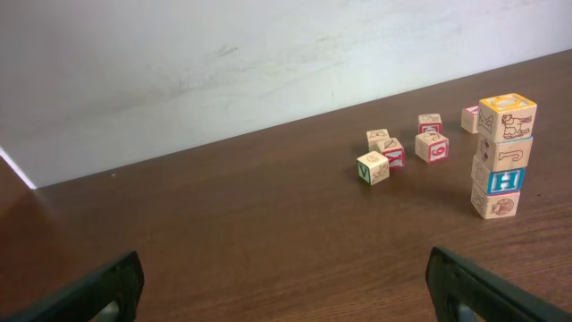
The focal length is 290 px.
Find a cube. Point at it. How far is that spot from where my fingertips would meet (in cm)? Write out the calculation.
Where the fingertips would meet: pixel (284, 264), depth ≈ 9.5 cm
Cube: pixel (507, 111), depth ≈ 23.6 cm
Ahead = object depth − fingertip depth = 23.6 − 9.5 = 14.1 cm
Right of the fingertips ≈ 18.2 cm
Down from the fingertips ≈ -7.5 cm
Distance = √(ahead² + right² + down²) = √(14.1² + 18.2² + (-7.5)²) = 24.2 cm
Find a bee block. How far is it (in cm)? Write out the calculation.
Pixel: (372, 161)
Edges: (358, 174), (387, 160)
Apparent size = √((387 − 358)² + (174 − 160)²) = 32 px
Physical size ≈ 4.2 cm
Distance = focal length × physical size / apparent size = 290 × 4.2 / 32 = 38.1 cm
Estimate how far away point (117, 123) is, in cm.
60.4
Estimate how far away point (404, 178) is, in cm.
38.1
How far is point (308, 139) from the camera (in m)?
0.541
